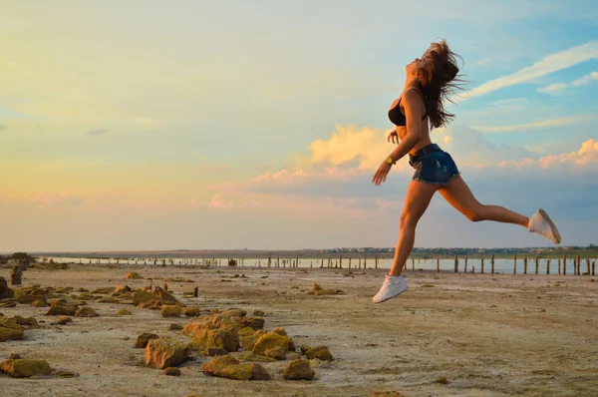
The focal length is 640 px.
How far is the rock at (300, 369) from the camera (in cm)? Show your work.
Opposite edges: (281, 372), (315, 372)
True size ~ 32.4 cm
Size in the image = 315 - 281 = 34 px
Distance from the camera = focal length * true size / size in the image = 640 * 32.4 / 34 = 609.9 cm
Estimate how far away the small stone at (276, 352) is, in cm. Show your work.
Opposite edges: (264, 351), (286, 357)
True size ~ 26.5 cm
Size in the image = sqrt((286 - 264)**2 + (357 - 351)**2) = 23 px
Distance from the camera = focal length * true size / size in the image = 640 * 26.5 / 23 = 737.4 cm
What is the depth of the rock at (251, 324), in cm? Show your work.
Opposite edges: (241, 323), (264, 323)
True size ~ 34.8 cm
Size in the image = 264 - 241 = 23 px
Distance from the camera = focal length * true size / size in the image = 640 * 34.8 / 23 = 968.3 cm
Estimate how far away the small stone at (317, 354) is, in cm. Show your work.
Opposite edges: (303, 353), (333, 357)
True size ~ 34.2 cm
Size in the image = sqrt((333 - 303)**2 + (357 - 353)**2) = 30 px
Distance from the camera = focal length * true size / size in the image = 640 * 34.2 / 30 = 729.6 cm
